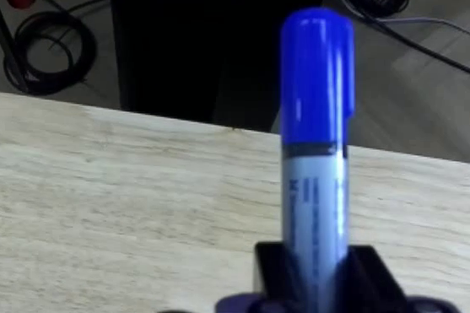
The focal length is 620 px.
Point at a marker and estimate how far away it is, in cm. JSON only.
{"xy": [318, 32], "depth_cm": 16.3}
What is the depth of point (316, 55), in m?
0.16
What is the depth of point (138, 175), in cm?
40.8
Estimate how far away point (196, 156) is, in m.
0.41
